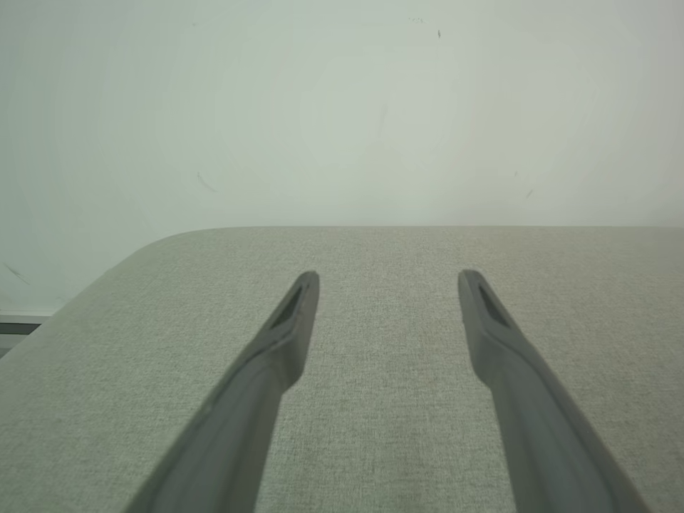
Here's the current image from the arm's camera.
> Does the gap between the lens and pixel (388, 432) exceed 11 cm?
Yes
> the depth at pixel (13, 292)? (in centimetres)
Pixel (13, 292) sits about 80.5 cm away.
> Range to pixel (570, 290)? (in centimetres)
Approximately 30.1 cm.
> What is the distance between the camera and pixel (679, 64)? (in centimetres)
Maybe 49.0 cm.
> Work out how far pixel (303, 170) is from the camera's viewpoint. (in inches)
It's about 25.0 in away.
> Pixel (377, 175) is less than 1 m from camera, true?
Yes
